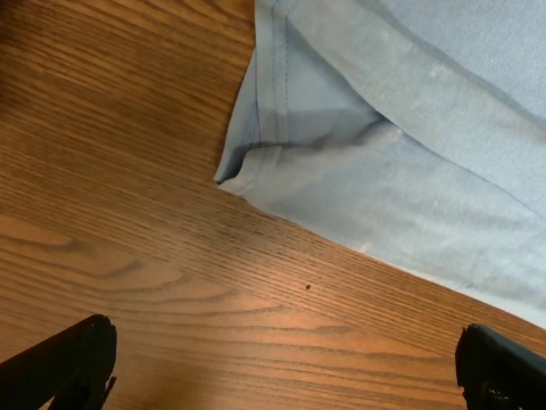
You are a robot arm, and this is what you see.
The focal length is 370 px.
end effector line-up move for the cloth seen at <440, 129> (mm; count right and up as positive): 79, 24
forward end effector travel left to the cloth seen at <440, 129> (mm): 119
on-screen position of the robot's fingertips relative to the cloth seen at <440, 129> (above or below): below
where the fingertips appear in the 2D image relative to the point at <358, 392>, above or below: above
